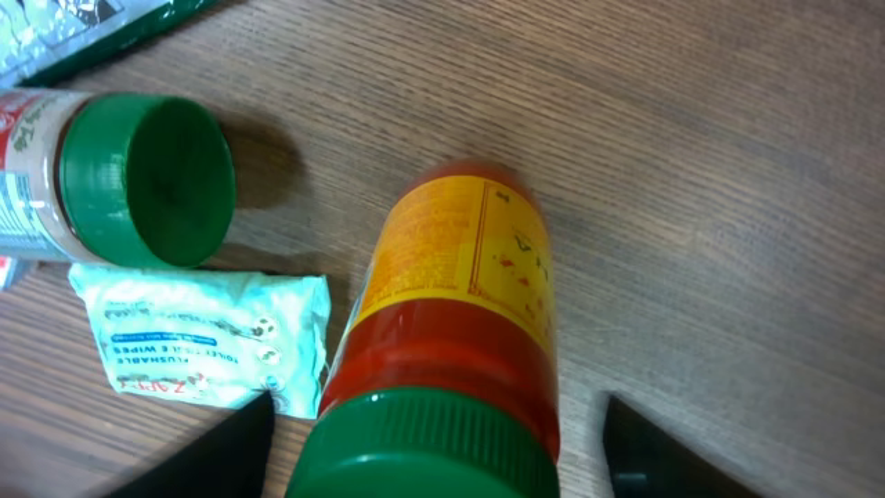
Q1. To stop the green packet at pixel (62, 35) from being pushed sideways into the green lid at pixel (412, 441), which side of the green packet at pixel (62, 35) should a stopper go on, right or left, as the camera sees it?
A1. Right.

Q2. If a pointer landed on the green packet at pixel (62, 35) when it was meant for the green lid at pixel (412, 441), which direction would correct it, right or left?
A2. Right.

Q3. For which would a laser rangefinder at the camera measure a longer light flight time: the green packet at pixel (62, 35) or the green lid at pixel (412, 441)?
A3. The green packet.

